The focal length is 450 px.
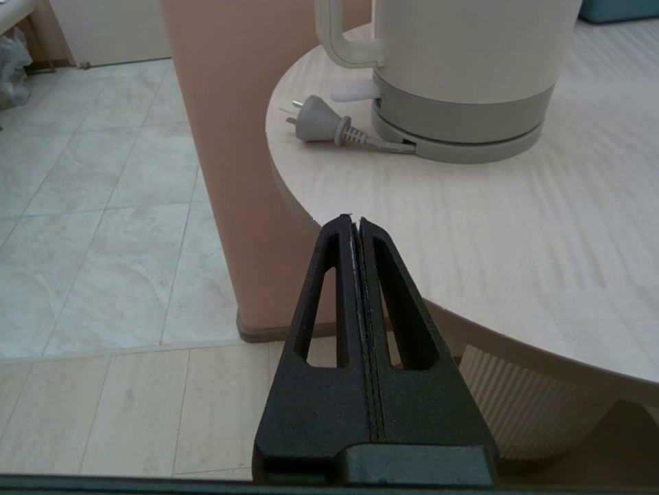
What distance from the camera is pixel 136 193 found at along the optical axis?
5.103 ft

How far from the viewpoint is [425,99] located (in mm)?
325

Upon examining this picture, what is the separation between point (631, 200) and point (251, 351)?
3.010 ft

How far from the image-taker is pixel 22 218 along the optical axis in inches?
58.10

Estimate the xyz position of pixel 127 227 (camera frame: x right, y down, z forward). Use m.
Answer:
(-0.649, -0.064, 1.428)

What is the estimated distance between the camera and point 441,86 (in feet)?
1.032

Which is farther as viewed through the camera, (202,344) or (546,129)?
(202,344)

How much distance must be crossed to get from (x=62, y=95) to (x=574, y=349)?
2.517 metres

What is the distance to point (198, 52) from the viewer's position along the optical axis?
2.146 feet

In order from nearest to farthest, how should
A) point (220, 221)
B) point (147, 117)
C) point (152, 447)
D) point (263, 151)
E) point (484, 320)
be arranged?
point (484, 320) → point (263, 151) → point (220, 221) → point (152, 447) → point (147, 117)

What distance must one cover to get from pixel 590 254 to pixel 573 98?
217 mm

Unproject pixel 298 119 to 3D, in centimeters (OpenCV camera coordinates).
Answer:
(-2.4, -10.0, 35.2)

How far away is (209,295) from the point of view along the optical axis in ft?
3.979

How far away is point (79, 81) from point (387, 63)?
8.008ft

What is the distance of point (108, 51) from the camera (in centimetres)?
235.6

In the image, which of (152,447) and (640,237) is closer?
(640,237)

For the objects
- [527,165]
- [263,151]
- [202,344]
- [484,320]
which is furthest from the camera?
[202,344]

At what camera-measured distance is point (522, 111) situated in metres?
0.327

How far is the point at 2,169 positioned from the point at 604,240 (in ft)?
6.711

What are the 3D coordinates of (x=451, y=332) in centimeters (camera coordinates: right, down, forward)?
(6.8, 4.7, 25.3)

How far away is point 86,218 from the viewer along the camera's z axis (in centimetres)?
146.9

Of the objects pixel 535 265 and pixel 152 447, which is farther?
pixel 152 447

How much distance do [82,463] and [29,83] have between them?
2.126 meters
